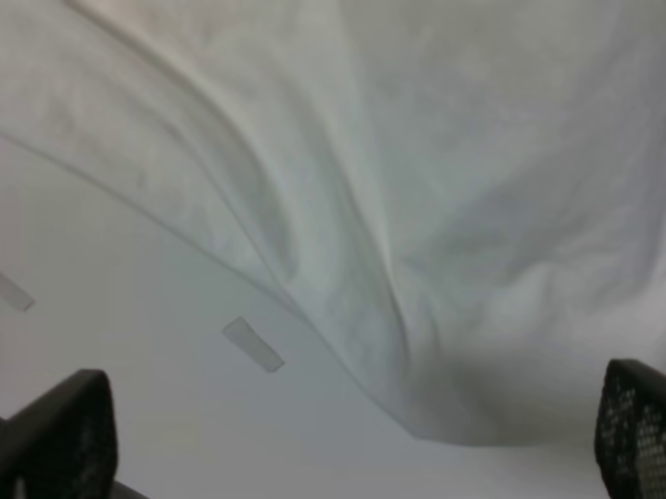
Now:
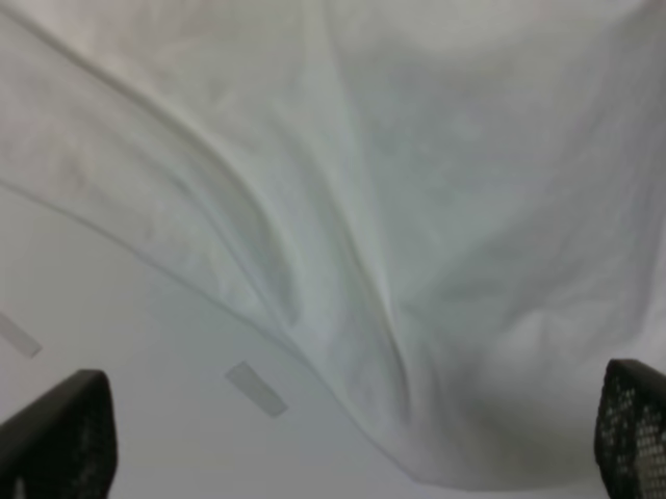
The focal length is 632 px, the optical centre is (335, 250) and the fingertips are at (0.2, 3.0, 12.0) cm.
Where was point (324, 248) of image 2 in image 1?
[322, 200]
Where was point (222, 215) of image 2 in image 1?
[216, 165]
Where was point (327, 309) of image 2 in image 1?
[325, 262]
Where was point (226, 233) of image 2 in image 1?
[221, 183]
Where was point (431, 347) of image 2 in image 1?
[431, 302]
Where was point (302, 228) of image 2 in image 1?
[300, 178]
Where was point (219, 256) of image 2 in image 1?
[213, 207]
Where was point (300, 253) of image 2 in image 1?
[297, 204]
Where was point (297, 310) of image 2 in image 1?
[294, 263]
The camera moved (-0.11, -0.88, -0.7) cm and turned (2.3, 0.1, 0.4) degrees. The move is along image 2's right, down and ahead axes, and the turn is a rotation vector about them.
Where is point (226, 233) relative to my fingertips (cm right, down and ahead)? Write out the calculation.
Same point in image 1: (221, 183)
Lens distortion: small
With the camera's turn undone = (221, 183) rotated by (-2.3, -0.1, -0.4) degrees = (220, 209)
Parallax in y = 209 − 233 = -24 px
Pixels from centre = 209 − 250 = -41 px
Depth = (focal length × move down − pixels from centre × move ahead) ÷ parallax = (632 × (-0.88) − (-41) × (-0.7)) ÷ (-24) = (-556.16 − 28.7) ÷ (-24) = -584.86 ÷ (-24) = 24.4 cm
Right of the camera = (x − centre x) × depth ÷ focal length = (226 − 335) × 24.4 ÷ 632 = -4.2 cm
Down from the camera = (y − centre y) × depth ÷ focal length = (233 − 250) × 24.4 ÷ 632 = -0.7 cm
From the fingertips = (right, down, depth) − fingertips = (-4.2, -0.7, 24.4) − (0.2, 3.0, 12.0) = (-4.4, -3.7, 12.4) cm
If I closed now, would that point be between the fingertips? no
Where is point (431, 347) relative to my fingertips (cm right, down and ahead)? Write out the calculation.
Same point in image 1: (431, 302)
Lens distortion: small
With the camera's turn undone = (431, 302) rotated by (-2.3, -0.1, -0.4) degrees = (431, 327)
Parallax in y = 327 − 347 = -20 px
Pixels from centre = 327 − 250 = 77 px
Depth = (focal length × move down − pixels from centre × move ahead) ÷ parallax = (632 × (-0.88) − 77 × (-0.7)) ÷ (-20) = (-556.16 − (-53.9)) ÷ (-20) = -502.26 ÷ (-20) = 25.1 cm
Right of the camera = (x − centre x) × depth ÷ focal length = (431 − 335) × 25.1 ÷ 632 = 3.8 cm
Down from the camera = (y − centre y) × depth ÷ focal length = (347 − 250) × 25.1 ÷ 632 = 3.9 cm
From the fingertips = (right, down, depth) − fingertips = (3.8, 3.9, 25.1) − (0.2, 3.0, 12.0) = (3.6, 0.9, 13.1) cm
If I closed now, would that point be between the fingertips? no
